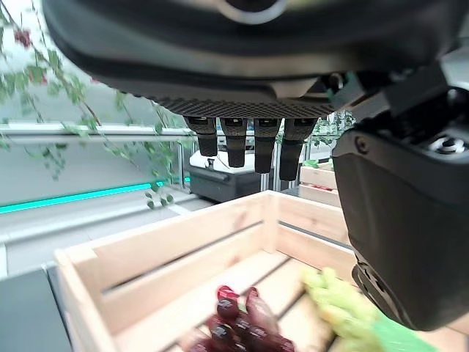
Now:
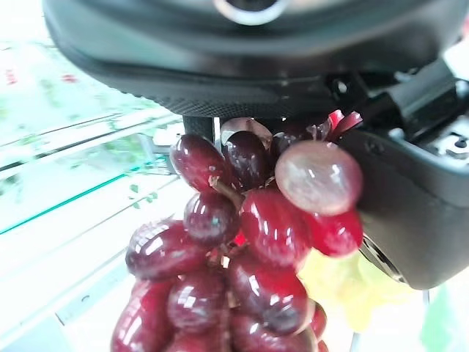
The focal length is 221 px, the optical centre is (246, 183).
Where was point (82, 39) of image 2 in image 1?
on the gripper
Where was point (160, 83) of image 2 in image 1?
on the gripper
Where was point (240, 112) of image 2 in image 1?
on the gripper
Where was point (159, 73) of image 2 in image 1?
on the gripper
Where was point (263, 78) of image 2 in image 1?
on the gripper
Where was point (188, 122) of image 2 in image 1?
on the gripper
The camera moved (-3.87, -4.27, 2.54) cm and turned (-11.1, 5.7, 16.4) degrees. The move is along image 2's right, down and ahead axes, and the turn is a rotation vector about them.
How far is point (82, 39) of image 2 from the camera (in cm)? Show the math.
Same point in image 1: it moves with the camera, so can't triangulate
Depth: about 4.5 cm
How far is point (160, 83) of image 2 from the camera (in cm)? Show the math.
Same point in image 1: it moves with the camera, so can't triangulate
Depth: about 5.5 cm
